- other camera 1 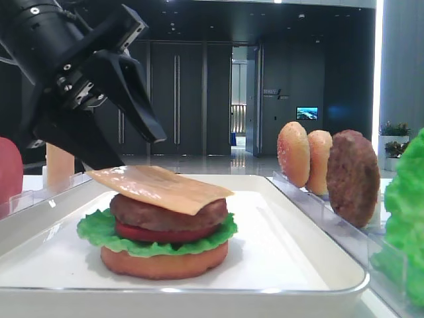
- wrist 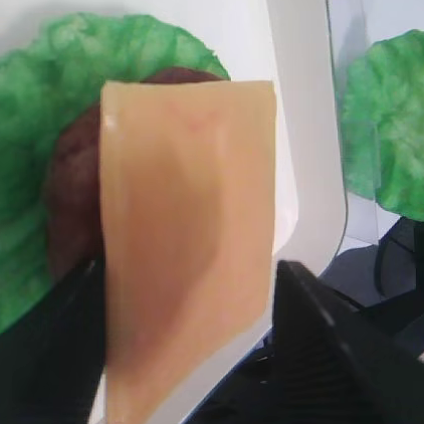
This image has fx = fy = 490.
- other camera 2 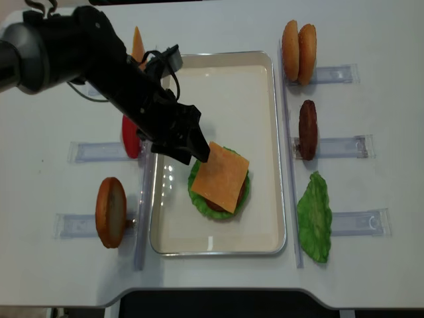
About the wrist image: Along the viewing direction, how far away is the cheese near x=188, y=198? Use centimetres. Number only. 13
